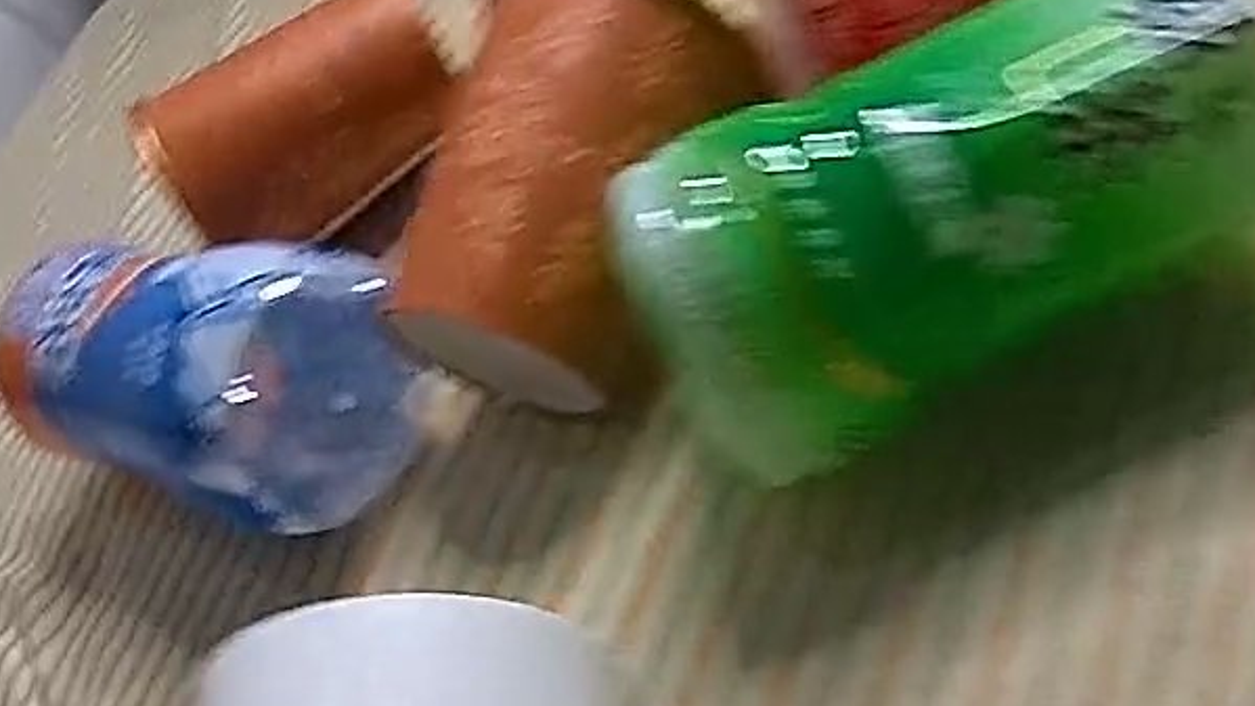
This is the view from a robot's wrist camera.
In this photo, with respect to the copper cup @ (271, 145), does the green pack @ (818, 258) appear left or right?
right

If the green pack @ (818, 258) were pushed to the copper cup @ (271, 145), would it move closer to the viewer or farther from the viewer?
farther

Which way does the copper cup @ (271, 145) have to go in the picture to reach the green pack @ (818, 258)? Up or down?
down

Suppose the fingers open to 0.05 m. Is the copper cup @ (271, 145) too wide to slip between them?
Yes.

